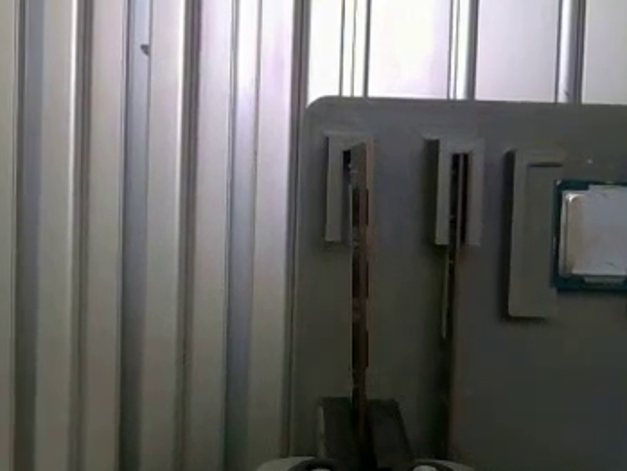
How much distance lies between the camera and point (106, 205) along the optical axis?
0.258 m

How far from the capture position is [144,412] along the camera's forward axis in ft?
0.869

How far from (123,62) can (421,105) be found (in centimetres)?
10.8

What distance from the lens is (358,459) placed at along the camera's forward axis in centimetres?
13.4

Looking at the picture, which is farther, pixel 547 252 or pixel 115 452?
pixel 115 452

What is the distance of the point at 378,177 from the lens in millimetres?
248

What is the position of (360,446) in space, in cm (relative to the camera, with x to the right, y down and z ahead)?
(0.9, 4.2, 14.4)

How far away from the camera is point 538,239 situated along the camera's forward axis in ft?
0.798

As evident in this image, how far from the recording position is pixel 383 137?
24.8 cm

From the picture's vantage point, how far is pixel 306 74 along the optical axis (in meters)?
0.253

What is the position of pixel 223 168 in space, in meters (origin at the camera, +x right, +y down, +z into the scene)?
(-0.033, -0.024, 0.256)

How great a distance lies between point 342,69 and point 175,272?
9.5 cm

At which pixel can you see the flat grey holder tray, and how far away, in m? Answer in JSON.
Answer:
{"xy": [575, 392], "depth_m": 0.258}

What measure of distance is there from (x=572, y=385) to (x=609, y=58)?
0.388 feet

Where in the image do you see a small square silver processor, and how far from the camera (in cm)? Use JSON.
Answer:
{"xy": [606, 234], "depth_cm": 24.0}

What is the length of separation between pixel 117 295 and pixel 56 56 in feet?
0.293

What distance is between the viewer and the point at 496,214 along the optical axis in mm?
250

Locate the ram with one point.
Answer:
(358,284)
